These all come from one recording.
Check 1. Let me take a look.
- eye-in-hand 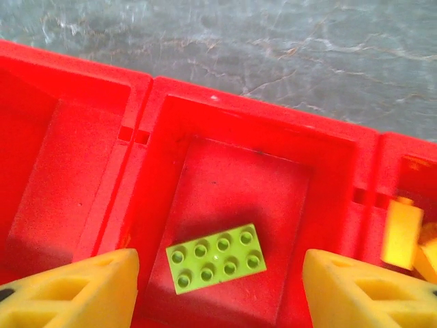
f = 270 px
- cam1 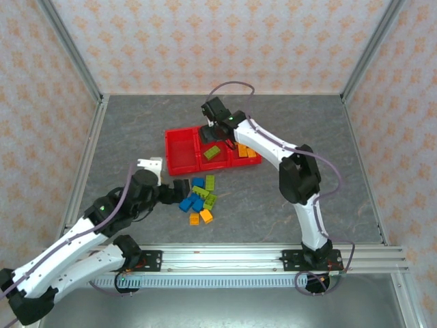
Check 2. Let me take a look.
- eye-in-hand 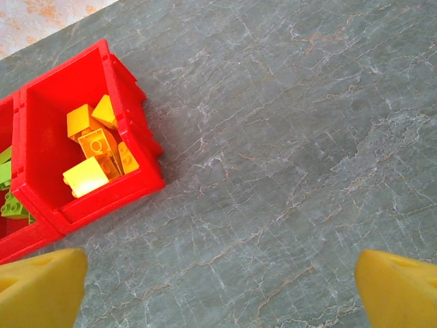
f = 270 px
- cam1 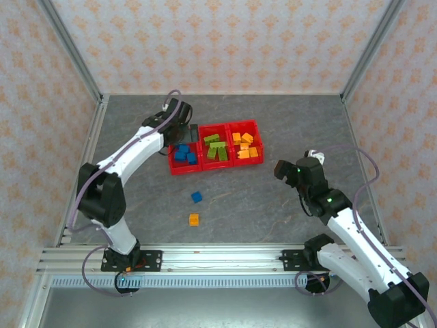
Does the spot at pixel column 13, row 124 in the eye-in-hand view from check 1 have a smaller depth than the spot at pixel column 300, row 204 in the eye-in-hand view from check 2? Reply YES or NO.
YES
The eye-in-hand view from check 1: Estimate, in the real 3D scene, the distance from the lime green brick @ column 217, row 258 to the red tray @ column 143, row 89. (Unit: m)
0.117 m
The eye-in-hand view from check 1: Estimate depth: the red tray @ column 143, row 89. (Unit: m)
0.143 m
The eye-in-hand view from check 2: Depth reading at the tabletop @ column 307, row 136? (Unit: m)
0.264 m
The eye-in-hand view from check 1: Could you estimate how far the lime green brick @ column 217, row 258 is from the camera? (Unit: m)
0.180 m
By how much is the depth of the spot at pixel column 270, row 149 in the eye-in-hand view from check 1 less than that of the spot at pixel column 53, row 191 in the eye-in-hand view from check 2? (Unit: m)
0.089 m
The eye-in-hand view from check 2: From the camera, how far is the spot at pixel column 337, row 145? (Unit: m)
0.252 m
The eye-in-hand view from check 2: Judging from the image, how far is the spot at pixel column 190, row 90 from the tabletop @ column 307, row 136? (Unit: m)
0.158 m
